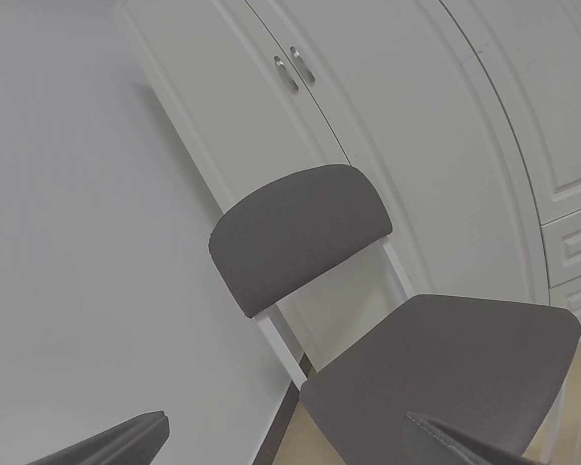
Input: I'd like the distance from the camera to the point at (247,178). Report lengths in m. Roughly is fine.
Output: Depth: 0.74 m.
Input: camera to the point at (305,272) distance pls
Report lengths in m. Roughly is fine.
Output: I'd say 0.48 m.
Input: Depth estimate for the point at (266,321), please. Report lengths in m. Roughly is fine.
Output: Its depth is about 0.46 m.
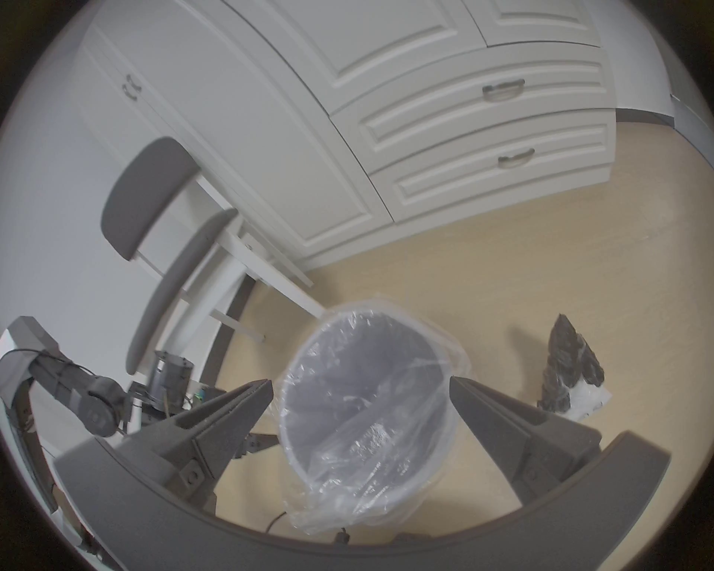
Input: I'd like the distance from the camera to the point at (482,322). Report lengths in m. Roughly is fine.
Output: Depth: 0.37 m.
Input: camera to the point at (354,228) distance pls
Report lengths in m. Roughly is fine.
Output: I'd say 0.65 m.
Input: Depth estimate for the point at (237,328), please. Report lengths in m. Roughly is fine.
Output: Its depth is about 0.69 m.
